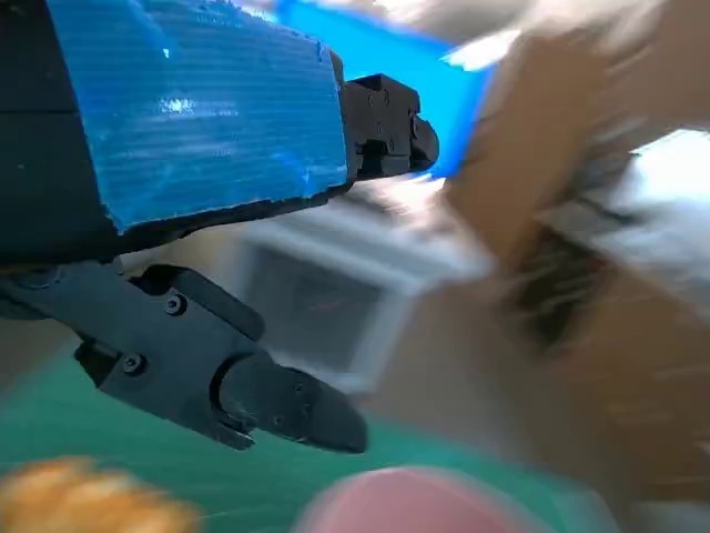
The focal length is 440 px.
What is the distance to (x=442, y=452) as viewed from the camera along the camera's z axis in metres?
0.516

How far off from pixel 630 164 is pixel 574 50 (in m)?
1.040

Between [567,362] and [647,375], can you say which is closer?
[647,375]

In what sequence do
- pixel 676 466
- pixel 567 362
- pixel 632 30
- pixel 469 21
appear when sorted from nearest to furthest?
pixel 676 466 → pixel 567 362 → pixel 632 30 → pixel 469 21

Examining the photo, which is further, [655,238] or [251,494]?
[655,238]

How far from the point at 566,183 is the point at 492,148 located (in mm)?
732

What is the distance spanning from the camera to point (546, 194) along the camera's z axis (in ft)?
10.968

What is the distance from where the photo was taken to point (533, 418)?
2205mm

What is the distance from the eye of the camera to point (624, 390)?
2029 millimetres

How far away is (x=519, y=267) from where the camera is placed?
3186 mm

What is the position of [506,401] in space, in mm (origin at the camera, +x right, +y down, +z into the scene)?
(793, 686, 2252)

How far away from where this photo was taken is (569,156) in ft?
10.653

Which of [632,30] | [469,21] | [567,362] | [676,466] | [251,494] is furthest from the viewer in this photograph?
[469,21]

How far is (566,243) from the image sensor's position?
2.820m

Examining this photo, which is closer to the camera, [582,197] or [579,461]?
[579,461]

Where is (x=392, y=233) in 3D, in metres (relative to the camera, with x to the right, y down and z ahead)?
(0.097, -0.090, 1.105)

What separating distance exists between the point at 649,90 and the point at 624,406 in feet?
6.516

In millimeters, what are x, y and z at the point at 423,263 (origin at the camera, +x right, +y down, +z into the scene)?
(175, -14, 1099)

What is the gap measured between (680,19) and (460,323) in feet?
7.776

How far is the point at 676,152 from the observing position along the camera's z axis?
8.232 ft

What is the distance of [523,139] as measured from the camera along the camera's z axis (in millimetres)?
3498

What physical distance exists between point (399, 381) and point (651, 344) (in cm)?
117.2

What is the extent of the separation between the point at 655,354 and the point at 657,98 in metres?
1.689
